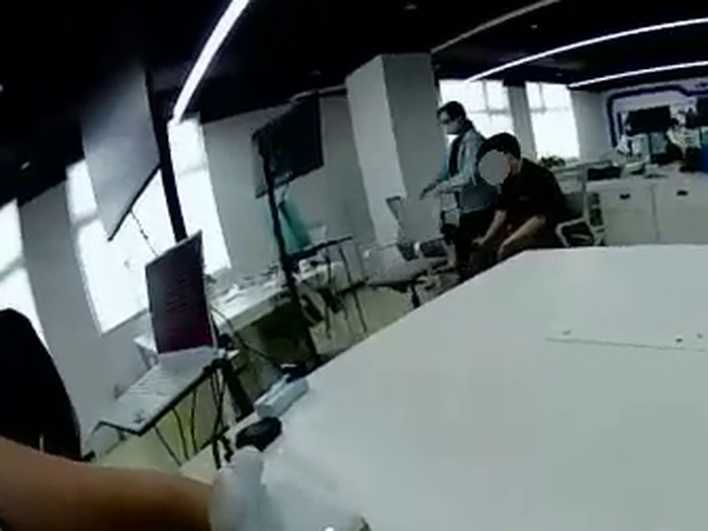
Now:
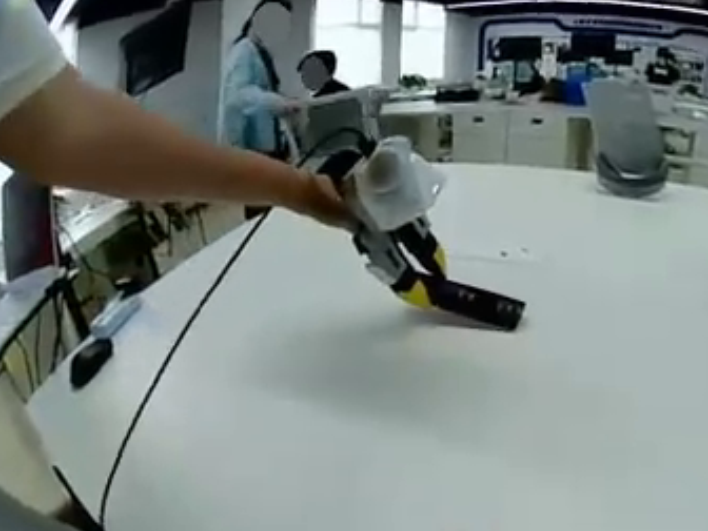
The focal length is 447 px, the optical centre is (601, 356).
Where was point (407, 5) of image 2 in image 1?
[531, 87]
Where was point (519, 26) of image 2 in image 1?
[644, 97]
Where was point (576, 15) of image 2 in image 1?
[696, 79]
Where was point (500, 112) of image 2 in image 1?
[644, 187]
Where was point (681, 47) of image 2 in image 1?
out of view
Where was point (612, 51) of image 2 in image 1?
out of view
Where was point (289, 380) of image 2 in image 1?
[477, 469]
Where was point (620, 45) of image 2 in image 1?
out of view
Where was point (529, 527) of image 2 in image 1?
out of view
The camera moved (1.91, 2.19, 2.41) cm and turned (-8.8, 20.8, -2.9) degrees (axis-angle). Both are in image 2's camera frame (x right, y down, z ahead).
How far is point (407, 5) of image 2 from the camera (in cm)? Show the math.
Match in image 1: (531, 87)
Lens distortion: too large to triangulate
Depth by eye ≈ 387.4 cm
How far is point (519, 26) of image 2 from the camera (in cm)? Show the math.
Match in image 1: (644, 97)
Lens distortion: too large to triangulate
Depth by eye ≈ 445.6 cm
